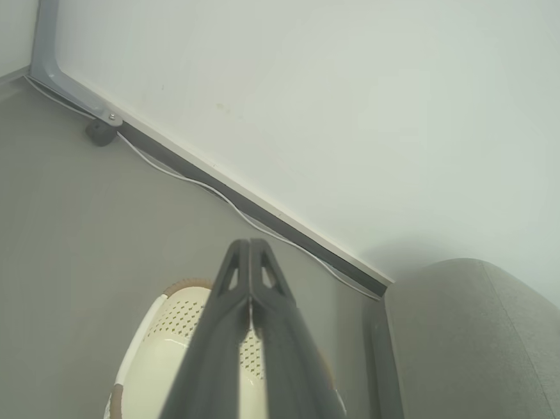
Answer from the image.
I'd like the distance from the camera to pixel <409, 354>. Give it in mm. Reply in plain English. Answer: It's about 636 millimeters away.
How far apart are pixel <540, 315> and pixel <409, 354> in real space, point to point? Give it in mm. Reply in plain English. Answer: Roughly 245 millimeters.
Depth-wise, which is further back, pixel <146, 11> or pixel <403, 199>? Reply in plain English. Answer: Pixel <403, 199> is deeper.
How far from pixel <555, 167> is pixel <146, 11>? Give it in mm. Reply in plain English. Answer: Estimated: 887 millimeters.
